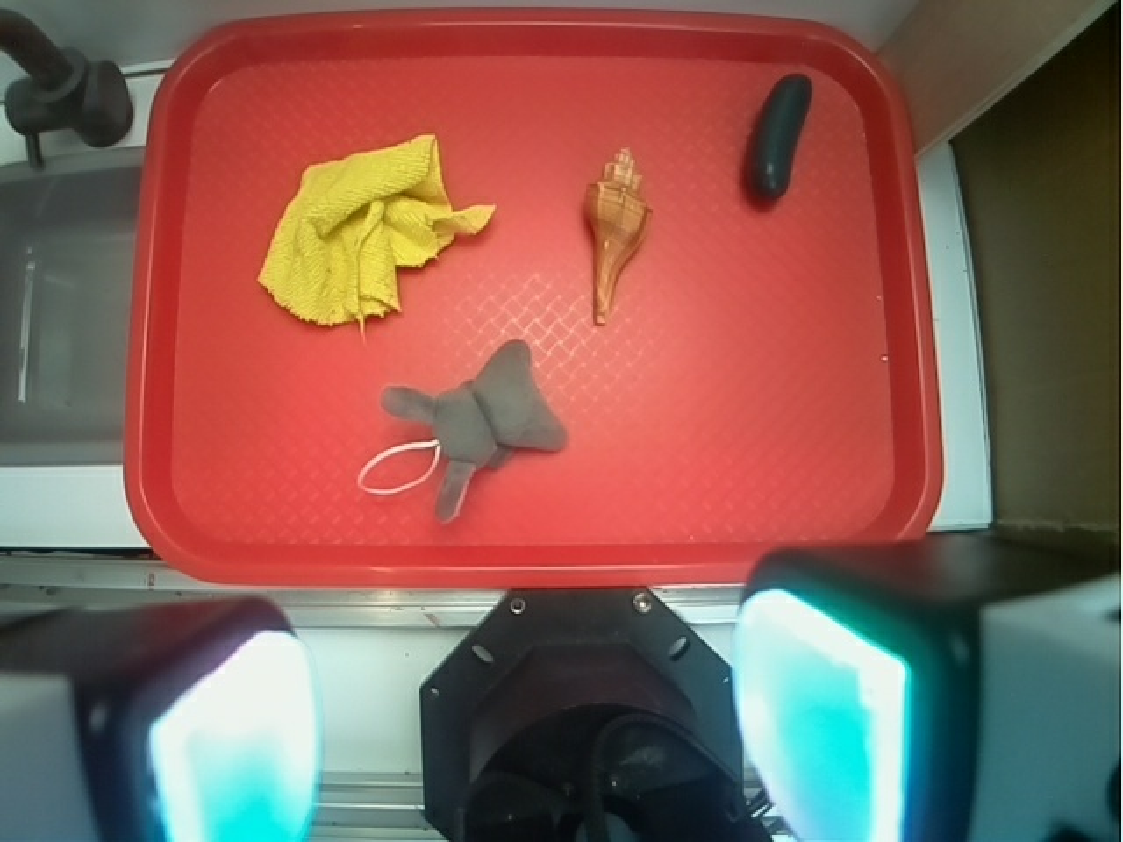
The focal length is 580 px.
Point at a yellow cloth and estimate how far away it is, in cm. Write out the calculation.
Location: (369, 214)
Edge pixels: (285, 306), (438, 156)
Size in the image = √((438 - 285)² + (306 - 156)²) = 214 px
Physical size ≈ 10.2 cm
Depth = focal length × physical size / size in the image = 580 × 10.2 / 214 = 27.6 cm
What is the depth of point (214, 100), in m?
0.300
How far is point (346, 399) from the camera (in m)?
0.285
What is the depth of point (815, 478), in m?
0.290
